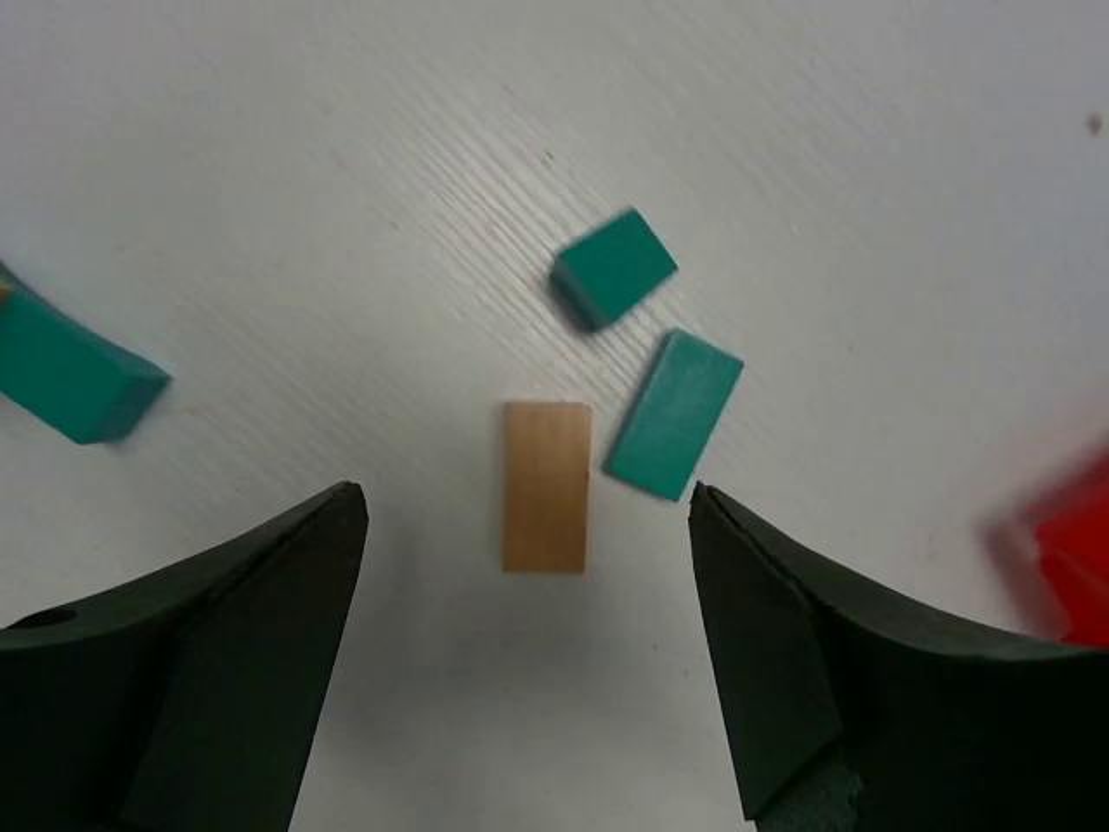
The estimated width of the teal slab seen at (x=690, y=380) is 0.025 m.
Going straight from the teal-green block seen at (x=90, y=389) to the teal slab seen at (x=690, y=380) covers 0.172 m.
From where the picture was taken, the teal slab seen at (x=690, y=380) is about 0.211 m away.
